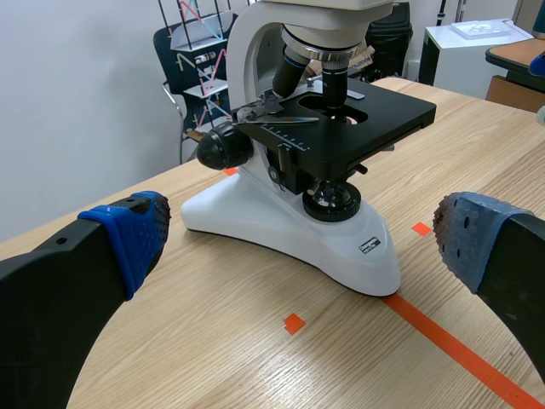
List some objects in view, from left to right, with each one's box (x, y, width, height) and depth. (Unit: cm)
- brown wooden desk: [69, 79, 476, 330], 36.2 cm
- dark chair: [153, 23, 40, 141], 133.4 cm
- white microscope: [181, 0, 254, 297], 28.6 cm
- orange tape: [284, 314, 22, 21], 35.2 cm
- orange tape: [383, 294, 162, 115], 28.0 cm
- orange tape: [412, 222, 20, 14], 43.7 cm

